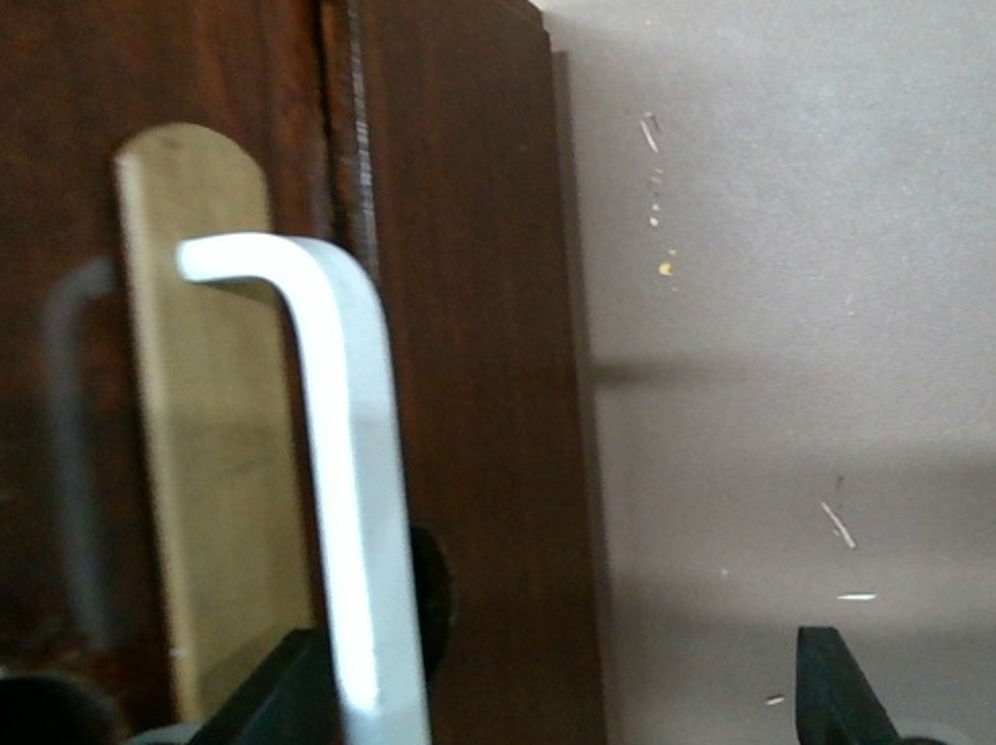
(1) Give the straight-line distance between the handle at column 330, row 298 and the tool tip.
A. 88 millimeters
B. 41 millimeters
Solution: A. 88 millimeters
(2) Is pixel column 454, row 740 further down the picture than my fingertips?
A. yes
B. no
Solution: A. yes
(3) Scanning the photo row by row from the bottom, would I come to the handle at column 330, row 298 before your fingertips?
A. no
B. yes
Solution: A. no
